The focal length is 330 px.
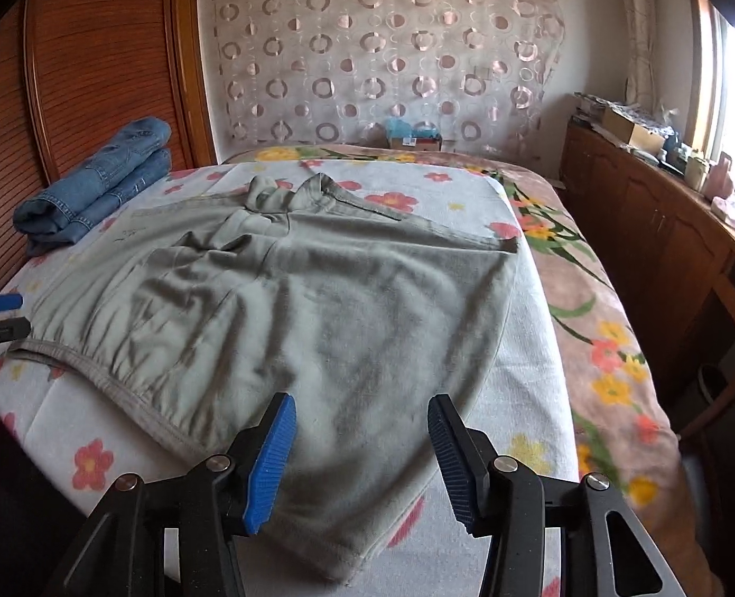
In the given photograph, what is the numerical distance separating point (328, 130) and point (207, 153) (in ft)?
3.337

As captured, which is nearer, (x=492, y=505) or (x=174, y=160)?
(x=492, y=505)

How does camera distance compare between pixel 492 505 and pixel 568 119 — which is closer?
pixel 492 505

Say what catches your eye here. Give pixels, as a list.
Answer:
- grey-green pants (280, 296)
- wooden cabinet (666, 233)
- flower-print blanket (534, 381)

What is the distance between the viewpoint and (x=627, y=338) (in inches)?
19.38

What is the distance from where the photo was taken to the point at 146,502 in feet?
0.187

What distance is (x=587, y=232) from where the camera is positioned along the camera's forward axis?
159.4 centimetres

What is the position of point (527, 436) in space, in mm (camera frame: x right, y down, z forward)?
(105, 87, 187)

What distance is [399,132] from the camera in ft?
6.470

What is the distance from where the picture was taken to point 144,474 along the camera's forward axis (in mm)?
159

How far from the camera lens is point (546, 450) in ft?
0.580

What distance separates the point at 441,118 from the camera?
200.7cm

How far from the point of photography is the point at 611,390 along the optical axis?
40.9 cm

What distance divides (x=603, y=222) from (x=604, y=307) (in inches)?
48.82

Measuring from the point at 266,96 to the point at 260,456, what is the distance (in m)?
2.560

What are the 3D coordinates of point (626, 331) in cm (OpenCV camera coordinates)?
(50.2, 5.1, 50.8)

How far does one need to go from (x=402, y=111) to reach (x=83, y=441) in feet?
7.727

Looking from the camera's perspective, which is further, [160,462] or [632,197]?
[632,197]
